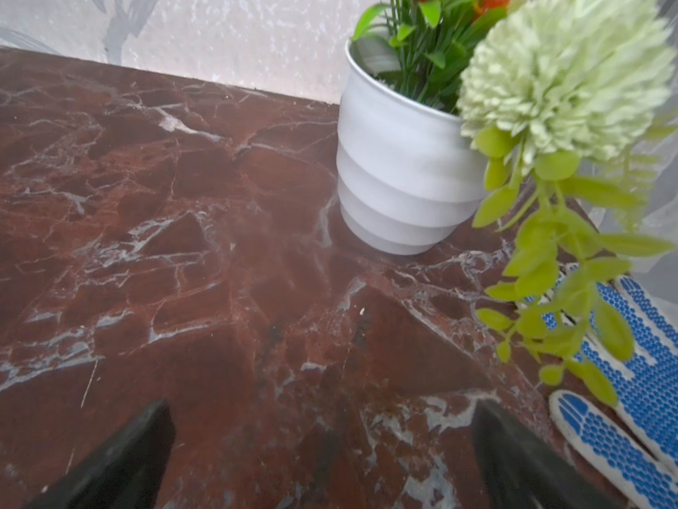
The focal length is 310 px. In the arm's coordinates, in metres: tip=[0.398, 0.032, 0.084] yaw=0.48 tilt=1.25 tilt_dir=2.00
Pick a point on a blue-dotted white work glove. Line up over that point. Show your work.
Blue-dotted white work glove: at (667, 367)
Going straight down, the gripper lands at: (296, 465)
Offset right in the image ≈ 0.245 m
Offset up in the image ≈ 0.052 m
Image right, in the arm's axes = (cos(yaw), sin(yaw)) = (cos(0.48), sin(0.48)) = (0.887, 0.462)
Image up, in the arm's axes = (-sin(yaw), cos(yaw)) = (-0.462, 0.887)
Move = offset right × image right + offset up × image up = 0.245 × (0.887, 0.462) + 0.052 × (-0.462, 0.887) = (0.193, 0.159) m
New position = tip + move = (0.398, 0.032) + (0.193, 0.159) = (0.591, 0.191) m
Distance to move = √(0.193² + 0.159²) = 0.250 m
Lined up already (within 0.02 m)? 0.250 ≥ 0.02, so no
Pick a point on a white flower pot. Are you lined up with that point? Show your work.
White flower pot: at (407, 161)
Going straight down, the gripper lands at: (296, 465)
Offset right in the image ≈ 0.048 m
Offset up in the image ≈ 0.114 m
Image right, in the arm's axes = (cos(yaw), sin(yaw)) = (cos(0.48), sin(0.48)) = (0.887, 0.462)
Image up, in the arm's axes = (-sin(yaw), cos(yaw)) = (-0.462, 0.887)
Move = offset right × image right + offset up × image up = 0.048 × (0.887, 0.462) + 0.114 × (-0.462, 0.887) = (-0.010, 0.123) m
New position = tip + move = (0.398, 0.032) + (-0.010, 0.123) = (0.388, 0.155) m
Distance to move = √((-0.010)² + 0.123²) = 0.123 m
Lined up (within 0.02 m)? 0.123 ≥ 0.02, so no
